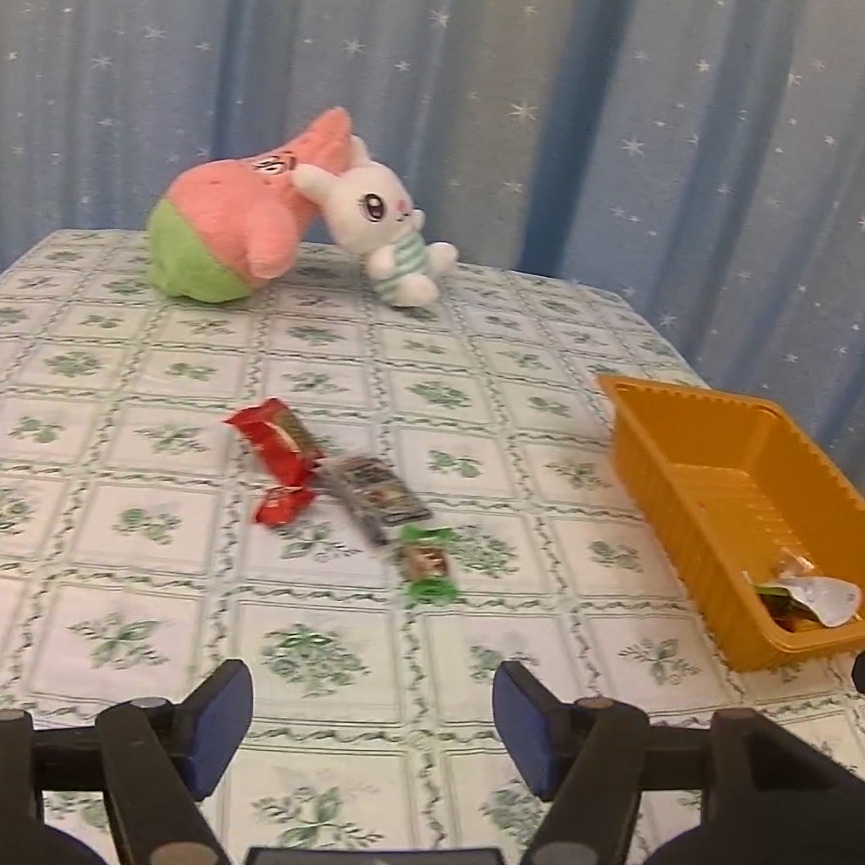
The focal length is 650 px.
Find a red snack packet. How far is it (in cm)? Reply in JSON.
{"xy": [269, 426], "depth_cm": 39.8}
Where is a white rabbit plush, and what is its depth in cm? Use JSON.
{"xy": [366, 206], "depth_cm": 56.7}
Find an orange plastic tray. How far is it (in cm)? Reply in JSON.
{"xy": [724, 477], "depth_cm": 51.6}
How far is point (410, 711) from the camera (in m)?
0.30
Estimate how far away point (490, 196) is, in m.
0.76
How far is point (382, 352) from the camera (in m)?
0.56
